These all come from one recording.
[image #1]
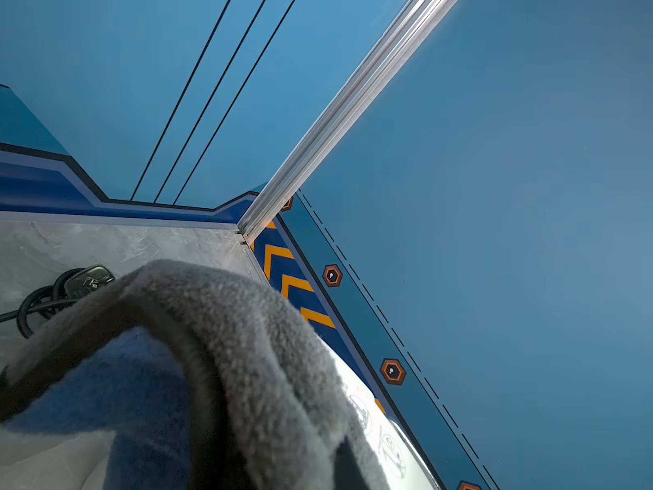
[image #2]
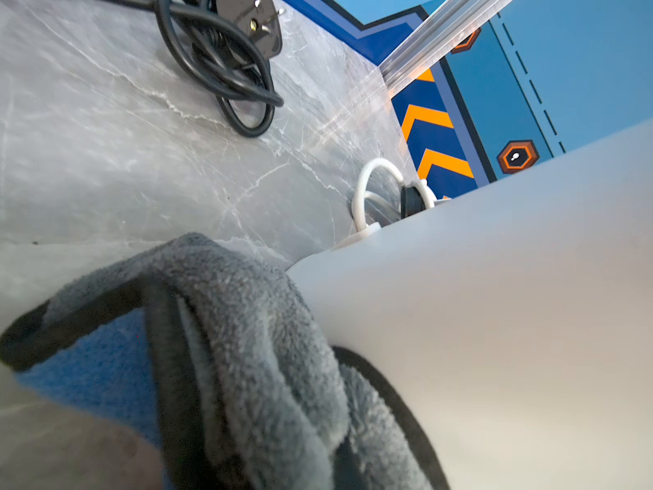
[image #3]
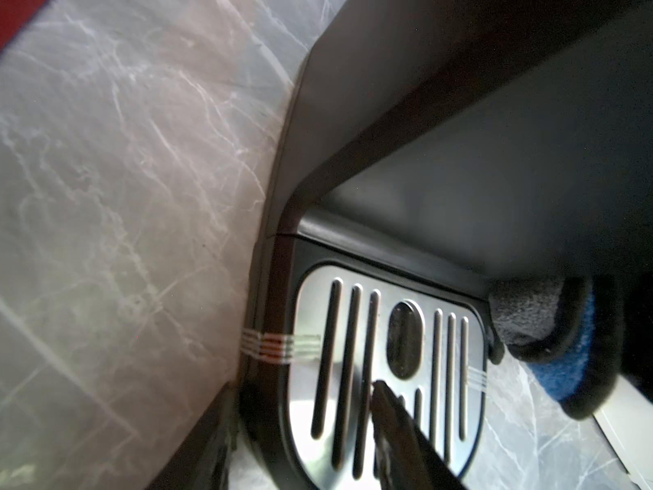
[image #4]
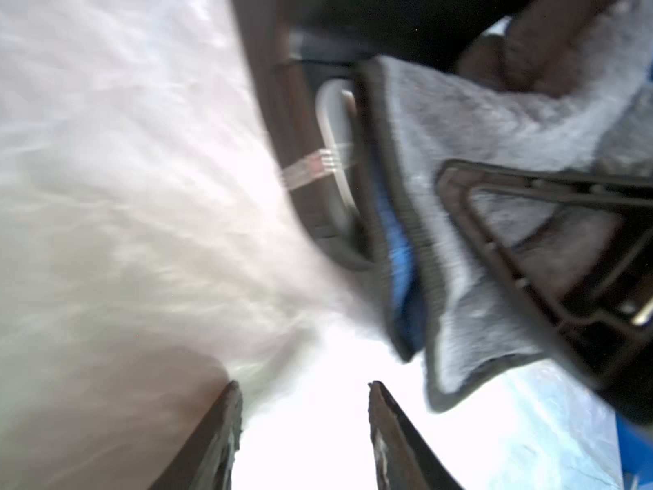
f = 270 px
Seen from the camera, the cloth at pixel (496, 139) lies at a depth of ten centimetres.
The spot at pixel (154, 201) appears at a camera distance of nine centimetres.
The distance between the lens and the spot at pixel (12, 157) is seven centimetres.
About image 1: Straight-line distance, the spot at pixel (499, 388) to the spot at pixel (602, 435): eleven centimetres.
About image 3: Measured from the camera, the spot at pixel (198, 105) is eleven centimetres away.
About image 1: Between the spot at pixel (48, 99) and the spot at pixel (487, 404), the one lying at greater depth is the spot at pixel (487, 404).
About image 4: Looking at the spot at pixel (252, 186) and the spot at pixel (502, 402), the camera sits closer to the spot at pixel (252, 186).
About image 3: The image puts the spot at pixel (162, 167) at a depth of ten centimetres.
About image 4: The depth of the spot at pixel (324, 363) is twelve centimetres.
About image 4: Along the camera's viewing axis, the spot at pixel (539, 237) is ten centimetres out.
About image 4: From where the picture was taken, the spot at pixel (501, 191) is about ten centimetres away.
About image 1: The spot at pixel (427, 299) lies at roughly forty-eight centimetres from the camera.
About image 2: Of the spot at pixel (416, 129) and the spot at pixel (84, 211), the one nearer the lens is the spot at pixel (84, 211).
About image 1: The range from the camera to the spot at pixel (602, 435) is thirty-nine centimetres.
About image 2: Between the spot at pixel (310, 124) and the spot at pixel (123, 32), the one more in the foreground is the spot at pixel (123, 32).
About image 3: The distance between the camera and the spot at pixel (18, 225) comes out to seven centimetres.
